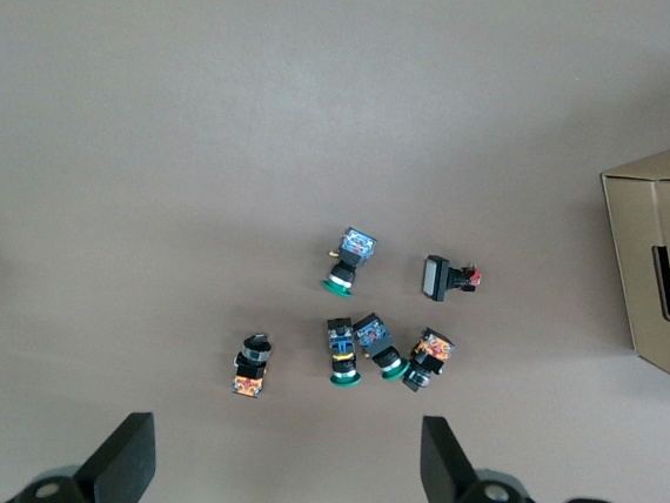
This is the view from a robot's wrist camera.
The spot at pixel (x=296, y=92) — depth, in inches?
20.5 in
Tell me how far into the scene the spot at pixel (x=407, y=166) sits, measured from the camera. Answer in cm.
54.3 cm
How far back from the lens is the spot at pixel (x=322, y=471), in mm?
616 mm
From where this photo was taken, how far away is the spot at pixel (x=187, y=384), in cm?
58.2 cm
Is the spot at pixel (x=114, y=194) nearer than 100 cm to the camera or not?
yes
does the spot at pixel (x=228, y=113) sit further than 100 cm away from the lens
no
